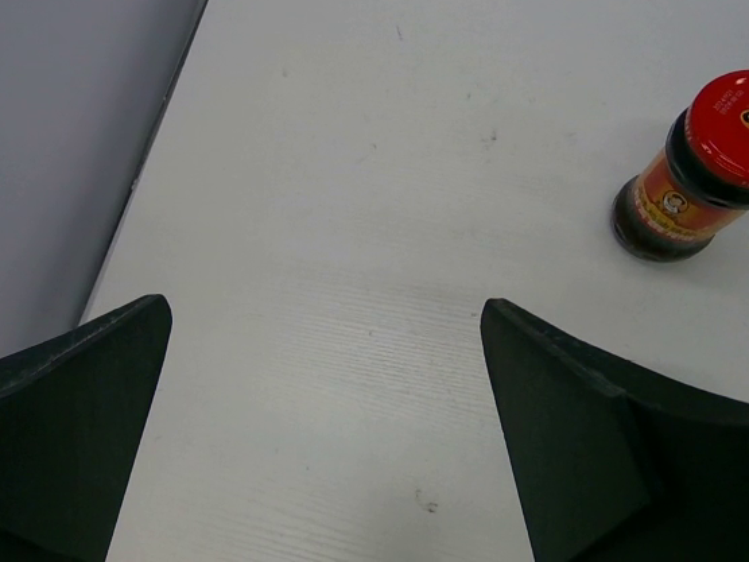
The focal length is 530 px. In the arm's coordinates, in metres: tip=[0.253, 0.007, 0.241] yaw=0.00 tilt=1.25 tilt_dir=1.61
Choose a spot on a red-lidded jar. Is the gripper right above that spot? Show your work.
Red-lidded jar: at (717, 170)
Going straight down, the gripper lands at: (380, 392)
Offset right in the image ≈ 0.176 m
Offset up in the image ≈ 0.089 m
Image right, in the arm's axes = (cos(yaw), sin(yaw)) = (cos(0.00), sin(0.00)) = (1.000, 0.000)
Image up, in the arm's axes = (-sin(yaw), cos(yaw)) = (0.000, 1.000)
Move = offset right × image right + offset up × image up = 0.176 × (1.000, 0.000) + 0.089 × (0.000, 1.000) = (0.176, 0.089) m
Target = tip + move = (0.253, 0.007) + (0.176, 0.089) = (0.429, 0.096) m
Length of the move = √(0.176² + 0.089²) = 0.197 m
Lined up (within 0.02 m)? 0.197 ≥ 0.02, so no
